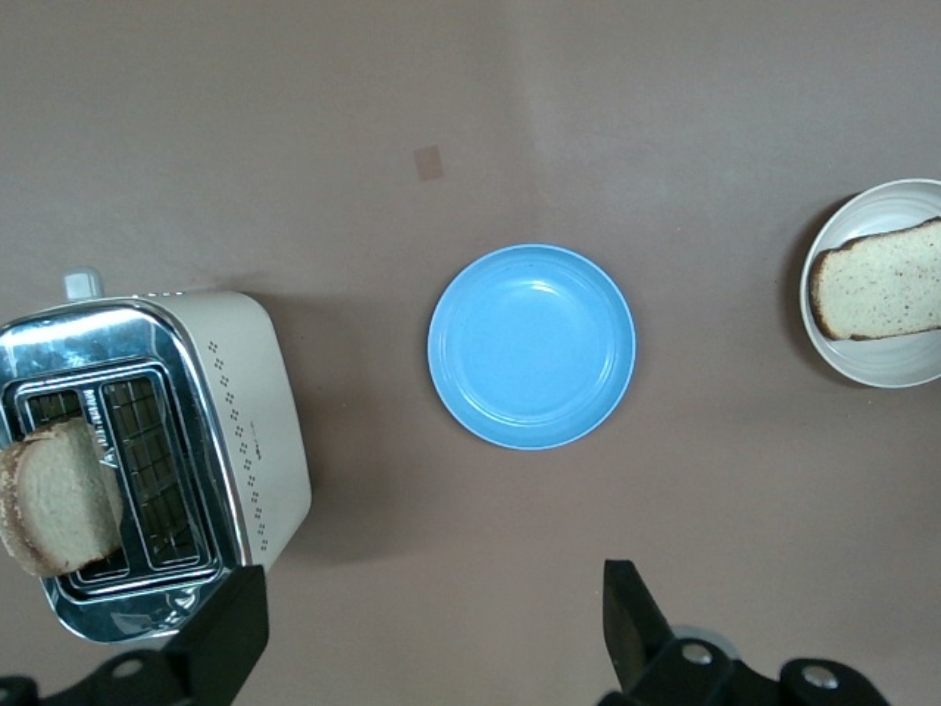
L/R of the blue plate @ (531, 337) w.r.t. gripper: right
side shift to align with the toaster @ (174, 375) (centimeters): left by 20
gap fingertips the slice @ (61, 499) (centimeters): 35
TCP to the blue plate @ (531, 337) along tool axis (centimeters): 40
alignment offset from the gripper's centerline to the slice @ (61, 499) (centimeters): left by 27, then down by 5
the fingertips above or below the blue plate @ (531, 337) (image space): below
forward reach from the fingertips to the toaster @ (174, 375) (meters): 0.23
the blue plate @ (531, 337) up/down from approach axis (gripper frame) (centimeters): up by 5
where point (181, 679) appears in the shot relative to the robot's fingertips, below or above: below
